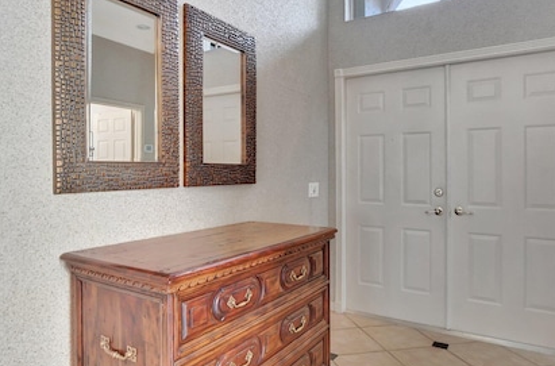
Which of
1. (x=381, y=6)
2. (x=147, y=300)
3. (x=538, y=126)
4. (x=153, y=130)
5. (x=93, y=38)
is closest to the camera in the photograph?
(x=147, y=300)

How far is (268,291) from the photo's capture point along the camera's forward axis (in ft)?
5.25

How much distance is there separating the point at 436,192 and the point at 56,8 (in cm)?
277

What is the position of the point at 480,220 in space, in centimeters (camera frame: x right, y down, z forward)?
(151, 28, 295)

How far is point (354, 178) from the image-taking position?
3.35m

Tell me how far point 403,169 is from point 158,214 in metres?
2.15

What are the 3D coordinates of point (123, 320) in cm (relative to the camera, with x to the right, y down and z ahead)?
(-51, 45, 123)

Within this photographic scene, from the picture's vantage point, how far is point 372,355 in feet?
8.74

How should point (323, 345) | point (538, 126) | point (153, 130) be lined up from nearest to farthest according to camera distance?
point (153, 130) < point (323, 345) < point (538, 126)

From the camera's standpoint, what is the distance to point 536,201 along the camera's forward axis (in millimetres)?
2774

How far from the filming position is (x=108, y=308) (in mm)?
1269

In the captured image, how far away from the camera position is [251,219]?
2379mm

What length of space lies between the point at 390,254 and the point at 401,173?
0.68 m

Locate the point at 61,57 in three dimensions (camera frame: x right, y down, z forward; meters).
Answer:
(-0.77, -0.44, 1.29)

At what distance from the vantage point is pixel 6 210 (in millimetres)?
1168

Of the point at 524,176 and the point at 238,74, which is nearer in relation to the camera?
the point at 238,74

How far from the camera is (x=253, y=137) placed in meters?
2.37

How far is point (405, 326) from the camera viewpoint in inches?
126

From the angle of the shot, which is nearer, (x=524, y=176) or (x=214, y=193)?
(x=214, y=193)

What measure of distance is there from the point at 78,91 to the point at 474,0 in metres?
2.85

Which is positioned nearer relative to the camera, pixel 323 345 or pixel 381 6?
pixel 323 345

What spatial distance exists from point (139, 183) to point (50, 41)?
0.63 meters

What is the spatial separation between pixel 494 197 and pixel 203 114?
2.24m
